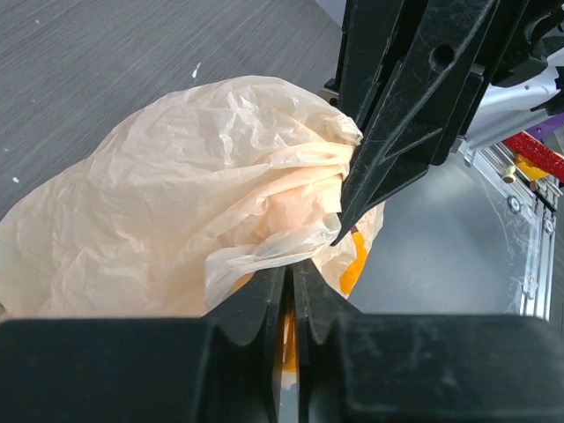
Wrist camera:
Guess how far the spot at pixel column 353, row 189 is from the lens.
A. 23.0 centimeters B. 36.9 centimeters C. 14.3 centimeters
C
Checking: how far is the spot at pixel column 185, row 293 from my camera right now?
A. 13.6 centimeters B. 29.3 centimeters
A
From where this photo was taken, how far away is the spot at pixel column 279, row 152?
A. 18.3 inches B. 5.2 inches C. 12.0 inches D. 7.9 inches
B
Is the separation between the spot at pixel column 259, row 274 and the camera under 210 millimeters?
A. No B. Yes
B
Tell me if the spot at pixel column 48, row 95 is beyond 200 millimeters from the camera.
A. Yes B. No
A
